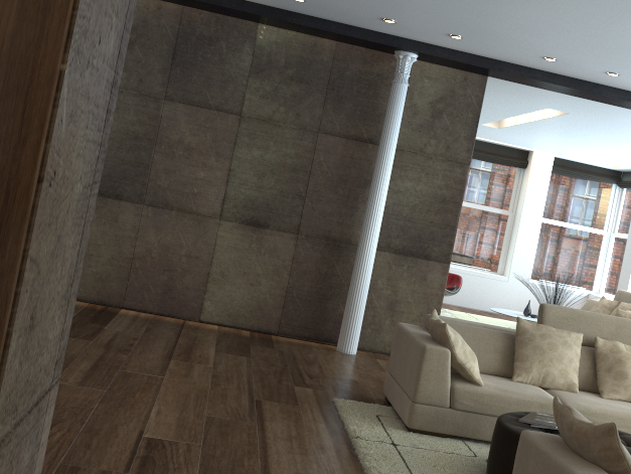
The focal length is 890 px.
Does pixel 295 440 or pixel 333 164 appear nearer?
pixel 295 440

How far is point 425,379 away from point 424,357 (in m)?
0.14

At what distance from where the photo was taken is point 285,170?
28.2 ft

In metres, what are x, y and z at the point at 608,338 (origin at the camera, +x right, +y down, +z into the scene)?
(2.17, 0.76, 6.51)

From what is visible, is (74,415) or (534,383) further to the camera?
(534,383)

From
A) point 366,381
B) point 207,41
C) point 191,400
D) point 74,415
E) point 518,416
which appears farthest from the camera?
point 207,41

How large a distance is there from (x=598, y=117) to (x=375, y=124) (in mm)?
3312

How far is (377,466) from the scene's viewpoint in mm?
4826

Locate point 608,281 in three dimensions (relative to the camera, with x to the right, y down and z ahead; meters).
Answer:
(5.35, 0.81, 16.00)

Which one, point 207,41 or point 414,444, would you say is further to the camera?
point 207,41

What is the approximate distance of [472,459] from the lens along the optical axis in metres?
5.29

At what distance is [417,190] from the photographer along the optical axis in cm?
871

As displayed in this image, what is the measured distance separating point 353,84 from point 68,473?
5.46 m

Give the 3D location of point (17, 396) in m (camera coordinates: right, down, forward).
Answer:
(-0.34, 0.18, 1.07)

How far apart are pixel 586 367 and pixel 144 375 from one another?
3102 mm

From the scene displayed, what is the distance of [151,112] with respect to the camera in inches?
333

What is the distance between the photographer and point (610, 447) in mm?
3231

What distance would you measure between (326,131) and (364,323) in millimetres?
1910

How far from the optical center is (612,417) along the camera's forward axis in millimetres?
5808

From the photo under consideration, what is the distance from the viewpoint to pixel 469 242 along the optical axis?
16055 mm

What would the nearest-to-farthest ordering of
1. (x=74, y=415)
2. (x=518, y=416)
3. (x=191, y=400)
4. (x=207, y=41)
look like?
(x=74, y=415)
(x=518, y=416)
(x=191, y=400)
(x=207, y=41)

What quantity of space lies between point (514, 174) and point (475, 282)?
2.13 meters

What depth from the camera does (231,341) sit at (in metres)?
7.91
